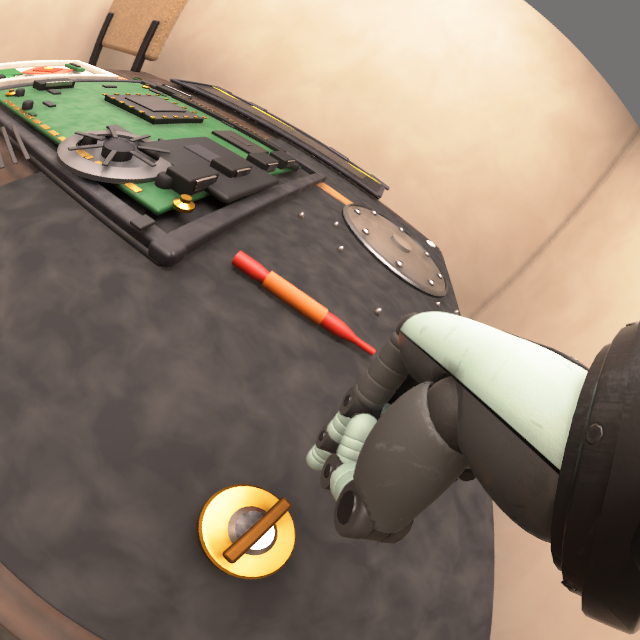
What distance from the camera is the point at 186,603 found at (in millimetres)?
122

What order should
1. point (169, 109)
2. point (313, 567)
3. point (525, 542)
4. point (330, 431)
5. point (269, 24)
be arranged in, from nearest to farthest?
point (330, 431) → point (313, 567) → point (169, 109) → point (525, 542) → point (269, 24)

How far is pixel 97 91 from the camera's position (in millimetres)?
504

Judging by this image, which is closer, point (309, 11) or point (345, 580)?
point (345, 580)

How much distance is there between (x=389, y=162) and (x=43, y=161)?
5.884 ft

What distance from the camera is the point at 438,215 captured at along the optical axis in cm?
176.0

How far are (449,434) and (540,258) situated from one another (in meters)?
2.166

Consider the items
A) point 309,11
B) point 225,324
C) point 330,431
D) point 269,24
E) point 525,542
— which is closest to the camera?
point 330,431

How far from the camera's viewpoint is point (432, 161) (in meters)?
1.586

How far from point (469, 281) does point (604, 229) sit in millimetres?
1029

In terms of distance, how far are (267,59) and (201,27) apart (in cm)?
67.6

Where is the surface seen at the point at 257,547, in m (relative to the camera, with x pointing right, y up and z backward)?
(-0.041, -0.148, -0.153)

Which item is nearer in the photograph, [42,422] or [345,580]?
[42,422]

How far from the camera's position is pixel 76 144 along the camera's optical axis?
30.2 centimetres

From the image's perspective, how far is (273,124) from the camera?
3.830 ft

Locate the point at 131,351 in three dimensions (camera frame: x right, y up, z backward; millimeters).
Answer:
(-167, -28, -230)

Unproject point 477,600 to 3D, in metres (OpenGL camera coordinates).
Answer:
(0.189, -0.337, -0.211)

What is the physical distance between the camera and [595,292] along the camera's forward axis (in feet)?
3.431

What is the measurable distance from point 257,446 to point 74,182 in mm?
409

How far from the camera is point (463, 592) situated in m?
0.215

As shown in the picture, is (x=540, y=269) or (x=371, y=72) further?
(x=540, y=269)

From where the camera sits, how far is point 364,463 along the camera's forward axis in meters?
0.079

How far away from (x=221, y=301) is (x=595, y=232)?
198.2cm
